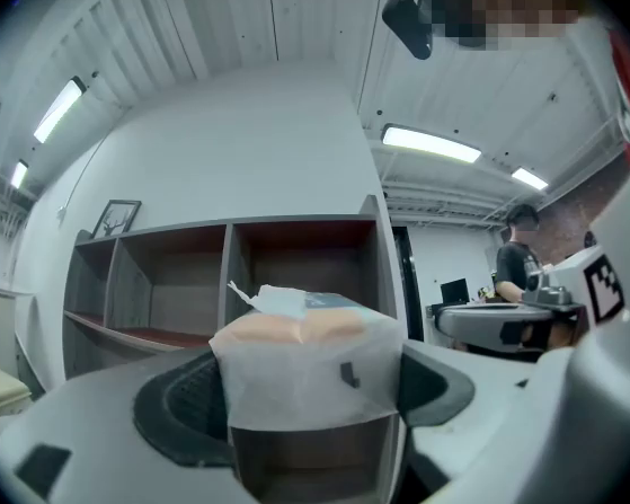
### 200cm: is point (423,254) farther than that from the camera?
yes

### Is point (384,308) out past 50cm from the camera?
no

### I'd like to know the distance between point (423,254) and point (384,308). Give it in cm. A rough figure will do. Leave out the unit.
337

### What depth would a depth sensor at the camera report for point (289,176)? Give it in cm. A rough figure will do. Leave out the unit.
47

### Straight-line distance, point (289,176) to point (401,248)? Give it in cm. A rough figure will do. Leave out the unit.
319

